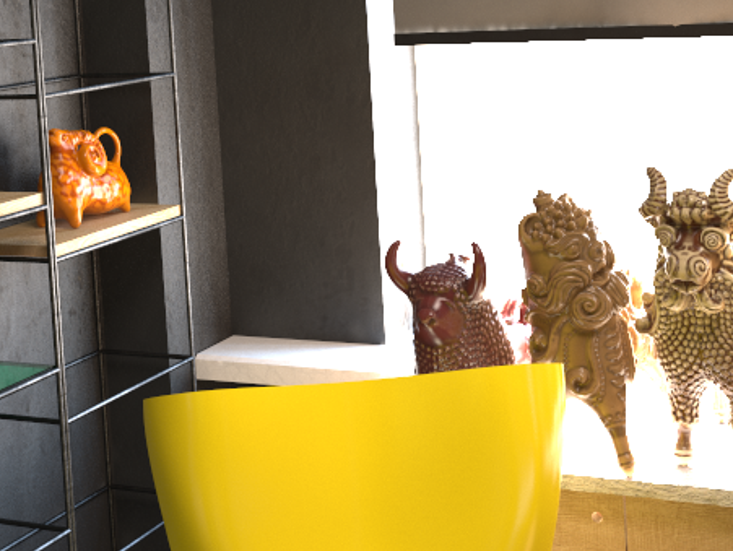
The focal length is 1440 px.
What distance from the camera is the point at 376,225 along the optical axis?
355cm

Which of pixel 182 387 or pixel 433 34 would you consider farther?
pixel 182 387

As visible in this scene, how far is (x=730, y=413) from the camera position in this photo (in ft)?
8.83

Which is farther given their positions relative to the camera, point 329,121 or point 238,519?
point 329,121

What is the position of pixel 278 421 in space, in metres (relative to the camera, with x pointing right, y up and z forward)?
(-0.13, -0.21, 2.19)

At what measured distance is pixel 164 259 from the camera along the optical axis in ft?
11.5

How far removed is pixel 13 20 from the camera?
321 centimetres

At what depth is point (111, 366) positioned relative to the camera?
11.9ft

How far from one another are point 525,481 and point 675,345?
0.62m

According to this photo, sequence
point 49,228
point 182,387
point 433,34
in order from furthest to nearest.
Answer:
point 182,387 > point 433,34 > point 49,228

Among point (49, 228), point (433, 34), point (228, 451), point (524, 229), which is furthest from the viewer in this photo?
point (433, 34)

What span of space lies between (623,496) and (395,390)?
28.9 inches

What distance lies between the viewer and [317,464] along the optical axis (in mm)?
2211

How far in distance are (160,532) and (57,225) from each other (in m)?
0.87

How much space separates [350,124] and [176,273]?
557 mm

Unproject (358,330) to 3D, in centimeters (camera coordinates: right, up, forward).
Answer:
(-2, -13, 364)

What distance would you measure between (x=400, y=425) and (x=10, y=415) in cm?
118

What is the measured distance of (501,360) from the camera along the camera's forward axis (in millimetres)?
2829

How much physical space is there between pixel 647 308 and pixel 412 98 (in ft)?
3.87

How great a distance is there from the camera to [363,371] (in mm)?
3442

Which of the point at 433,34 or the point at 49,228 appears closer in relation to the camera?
the point at 49,228

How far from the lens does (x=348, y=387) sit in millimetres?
2240

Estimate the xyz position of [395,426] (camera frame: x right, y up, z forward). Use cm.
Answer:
(4, -22, 223)
